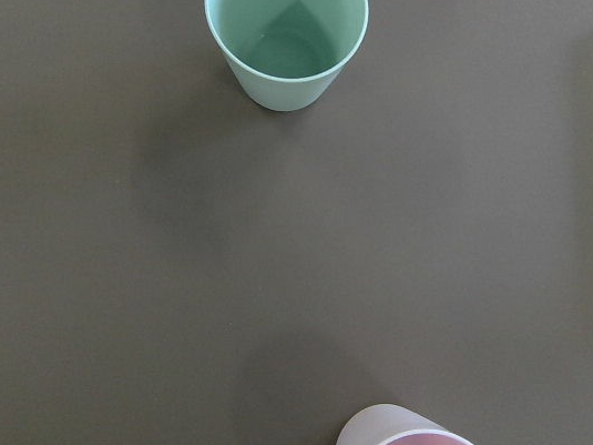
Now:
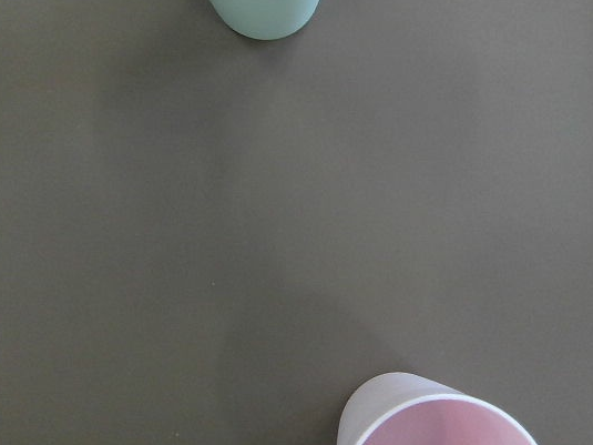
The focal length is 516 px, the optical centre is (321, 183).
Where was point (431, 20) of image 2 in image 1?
[425, 98]
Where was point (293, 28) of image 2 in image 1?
[307, 103]
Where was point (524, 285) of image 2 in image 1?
[496, 331]
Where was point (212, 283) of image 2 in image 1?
[229, 322]
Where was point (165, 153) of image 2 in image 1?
[192, 207]
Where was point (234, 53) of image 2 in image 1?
[254, 121]
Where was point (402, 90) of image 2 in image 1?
[398, 158]
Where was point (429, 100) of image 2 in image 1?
[420, 167]
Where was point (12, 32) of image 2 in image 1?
[60, 95]
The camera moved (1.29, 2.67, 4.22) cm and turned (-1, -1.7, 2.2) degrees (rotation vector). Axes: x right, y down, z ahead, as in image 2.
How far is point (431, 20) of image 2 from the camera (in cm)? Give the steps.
In image 1: (425, 98)
Lens distortion: small
Corrected for the turn = (425, 98) rotated by (1, 1.7, -2.2) degrees = (438, 84)
Disparity in y = 84 − 20 = 64 px
Pixels from centre = 84 − 183 = -99 px
Depth = (focal length × move down − pixels from centre × move ahead) / disparity = (516 × 2.67 − (-99) × 4.22) / 64 = (1377.72 − (-417.78)) / 64 = 1795.5 / 64 = 28.1 cm
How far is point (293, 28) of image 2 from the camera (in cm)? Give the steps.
In image 1: (307, 103)
Lens distortion: small
Corrected for the turn = (307, 103) rotated by (1, 1.7, -2.2) degrees = (319, 94)
Disparity in y = 94 − 28 = 66 px
Pixels from centre = 94 − 183 = -89 px
Depth = (focal length × move down − pixels from centre × move ahead) / disparity = (516 × 2.67 − (-89) × 4.22) / 66 = (1377.72 − (-375.58)) / 66 = 1753.3 / 66 = 26.6 cm
